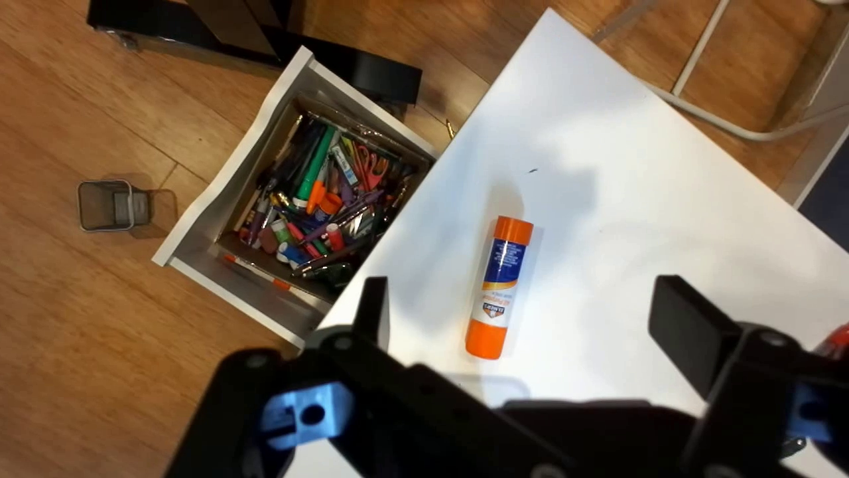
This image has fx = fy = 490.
Input: I'm trying to figure out if the glue stick or the small bin located at column 113, row 204 is closer to the camera. Which?
Output: the glue stick
Input: Give me the width of the glue stick, please. In cm, please.
Output: 2.5 centimetres
Input: How far from the camera would you say the drawer is? In cm, please.
Output: 73.4 centimetres
Input: how long is the glue stick actually, not in the image
In cm, please.
Output: 10.4 centimetres
